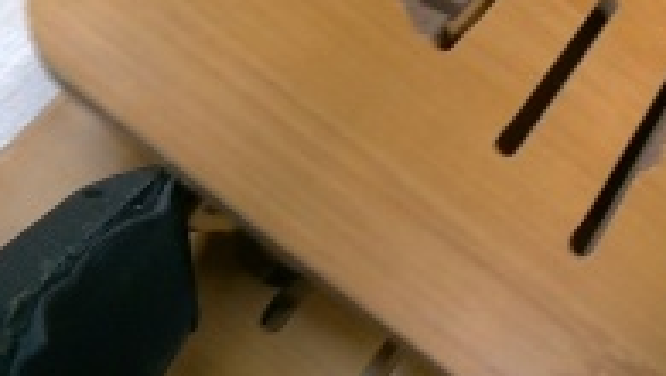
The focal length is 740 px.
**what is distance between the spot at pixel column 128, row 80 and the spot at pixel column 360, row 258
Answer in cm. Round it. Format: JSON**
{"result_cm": 3}

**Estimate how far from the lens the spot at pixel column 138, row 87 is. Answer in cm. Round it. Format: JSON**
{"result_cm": 9}

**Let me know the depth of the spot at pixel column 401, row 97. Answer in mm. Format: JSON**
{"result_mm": 96}

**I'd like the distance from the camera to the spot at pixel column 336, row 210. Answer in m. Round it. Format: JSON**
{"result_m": 0.09}

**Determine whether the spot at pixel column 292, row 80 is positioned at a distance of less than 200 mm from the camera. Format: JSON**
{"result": true}

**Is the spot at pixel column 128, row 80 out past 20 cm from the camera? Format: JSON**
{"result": false}

